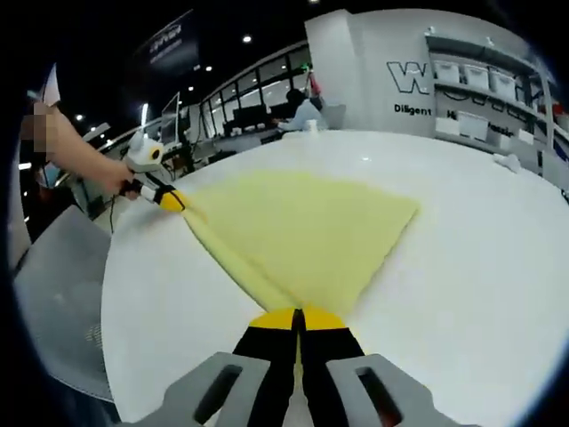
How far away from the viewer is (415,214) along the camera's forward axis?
0.639ft

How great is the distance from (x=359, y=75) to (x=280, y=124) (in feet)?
4.199

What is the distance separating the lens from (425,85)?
4.663 ft

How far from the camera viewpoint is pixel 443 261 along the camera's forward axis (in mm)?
129

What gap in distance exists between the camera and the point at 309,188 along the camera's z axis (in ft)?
0.984

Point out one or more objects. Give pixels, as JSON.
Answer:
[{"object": "grey chair", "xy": [58, 303]}]

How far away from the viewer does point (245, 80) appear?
376.7 cm

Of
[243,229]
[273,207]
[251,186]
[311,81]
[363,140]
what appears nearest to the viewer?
[243,229]

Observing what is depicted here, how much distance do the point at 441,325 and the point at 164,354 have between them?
0.203m

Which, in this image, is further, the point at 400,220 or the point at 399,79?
the point at 399,79

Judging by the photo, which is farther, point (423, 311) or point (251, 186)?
point (251, 186)

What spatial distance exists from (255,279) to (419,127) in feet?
8.670

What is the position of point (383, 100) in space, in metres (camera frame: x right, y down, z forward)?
(1.179, -1.632, 1.907)

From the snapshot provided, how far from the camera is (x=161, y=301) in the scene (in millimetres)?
139

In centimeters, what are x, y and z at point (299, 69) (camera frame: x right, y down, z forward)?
(8.6, -305.7, 284.3)

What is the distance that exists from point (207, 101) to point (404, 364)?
7.131m

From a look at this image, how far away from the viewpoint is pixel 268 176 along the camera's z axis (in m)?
0.391

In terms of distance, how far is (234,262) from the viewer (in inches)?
6.95
